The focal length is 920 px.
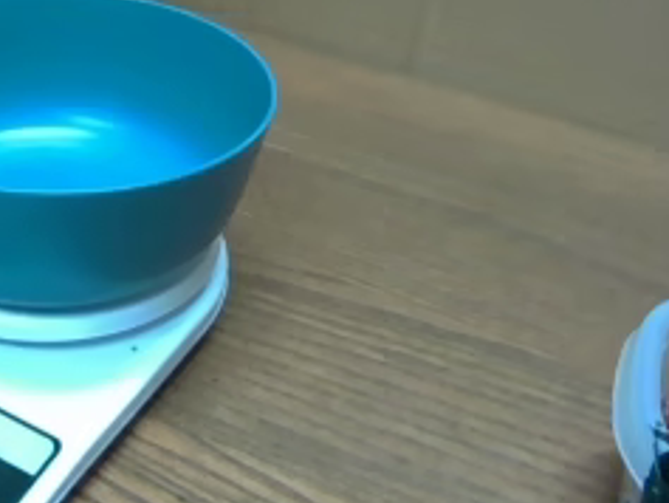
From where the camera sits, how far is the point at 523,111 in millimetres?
624

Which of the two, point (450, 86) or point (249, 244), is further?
point (450, 86)

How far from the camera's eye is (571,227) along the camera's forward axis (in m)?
0.51

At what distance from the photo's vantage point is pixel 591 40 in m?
0.59

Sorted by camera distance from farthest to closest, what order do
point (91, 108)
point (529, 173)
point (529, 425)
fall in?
point (529, 173)
point (91, 108)
point (529, 425)

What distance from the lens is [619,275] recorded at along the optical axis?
47.9cm

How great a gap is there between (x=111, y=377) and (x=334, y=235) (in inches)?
6.63

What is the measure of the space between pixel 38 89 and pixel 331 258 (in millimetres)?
158

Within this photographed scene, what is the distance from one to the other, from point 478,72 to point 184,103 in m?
0.29

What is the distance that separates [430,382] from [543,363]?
55 millimetres

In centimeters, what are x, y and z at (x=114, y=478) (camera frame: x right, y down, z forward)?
(-7.5, 7.7, 31.3)

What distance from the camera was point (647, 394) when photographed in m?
0.29

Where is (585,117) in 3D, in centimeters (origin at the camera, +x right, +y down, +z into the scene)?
(15.9, -8.8, 61.7)

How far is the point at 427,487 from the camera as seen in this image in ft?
1.12

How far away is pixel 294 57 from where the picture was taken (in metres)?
0.63

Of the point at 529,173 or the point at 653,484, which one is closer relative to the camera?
the point at 653,484

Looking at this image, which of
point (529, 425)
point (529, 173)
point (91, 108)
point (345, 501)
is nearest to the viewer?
point (345, 501)

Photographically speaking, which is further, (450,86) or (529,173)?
(450,86)

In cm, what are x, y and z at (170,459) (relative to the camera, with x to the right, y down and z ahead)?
(-5.8, 7.2, 32.5)

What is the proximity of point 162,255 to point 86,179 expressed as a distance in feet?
0.33

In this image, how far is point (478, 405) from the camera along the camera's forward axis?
38.0 cm

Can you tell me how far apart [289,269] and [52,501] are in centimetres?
17.6

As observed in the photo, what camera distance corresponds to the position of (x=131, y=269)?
303 millimetres
